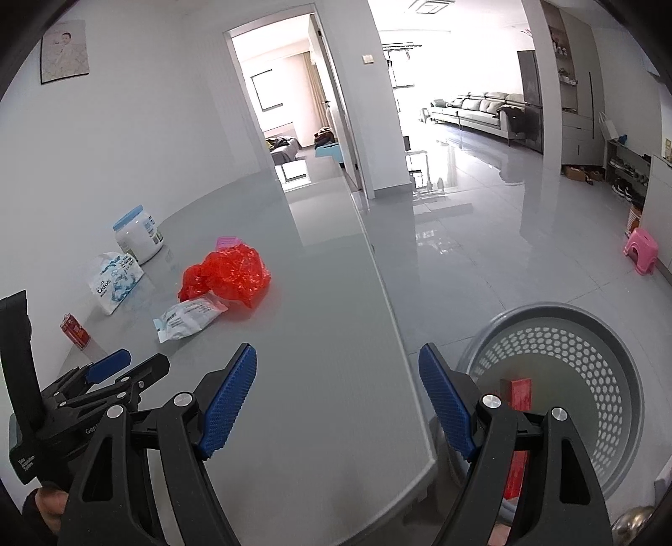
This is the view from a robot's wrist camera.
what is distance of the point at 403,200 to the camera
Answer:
Around 2.219 meters.
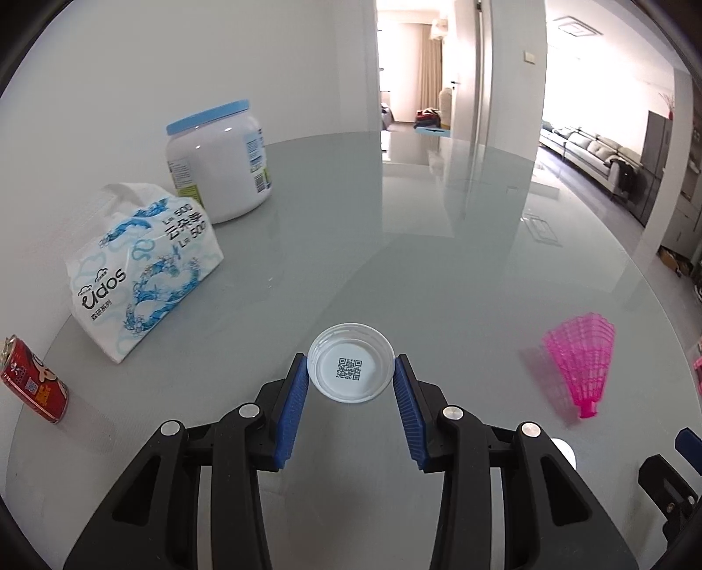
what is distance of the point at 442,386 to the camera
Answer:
Around 0.164 meters.
